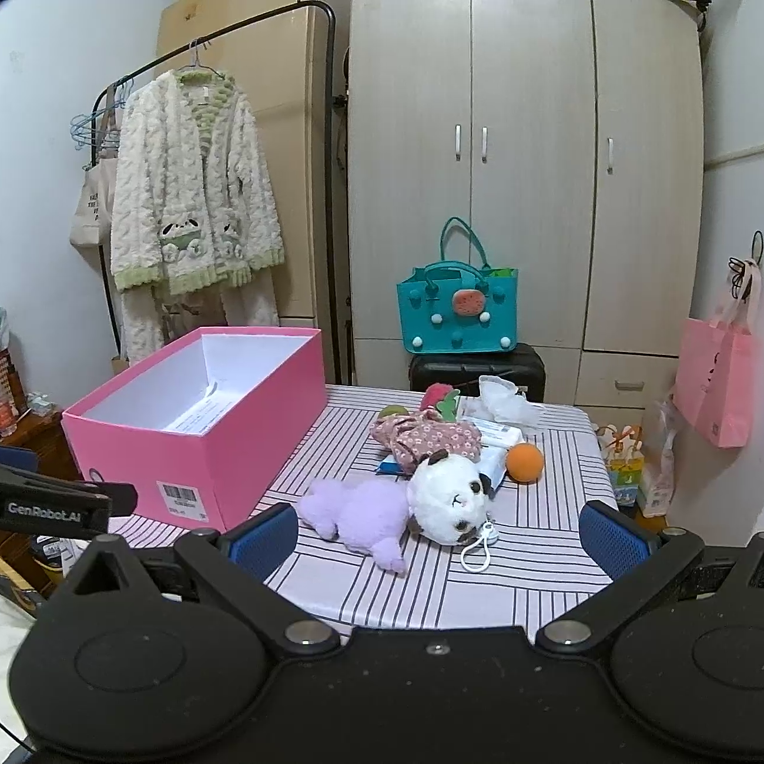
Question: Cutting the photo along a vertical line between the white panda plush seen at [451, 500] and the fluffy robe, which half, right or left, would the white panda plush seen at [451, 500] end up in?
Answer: right

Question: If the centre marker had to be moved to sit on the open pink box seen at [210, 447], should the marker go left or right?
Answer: left

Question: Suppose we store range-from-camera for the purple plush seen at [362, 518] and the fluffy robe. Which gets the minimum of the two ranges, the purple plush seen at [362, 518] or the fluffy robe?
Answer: the purple plush

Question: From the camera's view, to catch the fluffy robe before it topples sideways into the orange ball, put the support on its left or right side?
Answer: right

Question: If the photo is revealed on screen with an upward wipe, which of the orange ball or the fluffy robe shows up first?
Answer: the orange ball

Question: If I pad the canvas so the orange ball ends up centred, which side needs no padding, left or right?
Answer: left

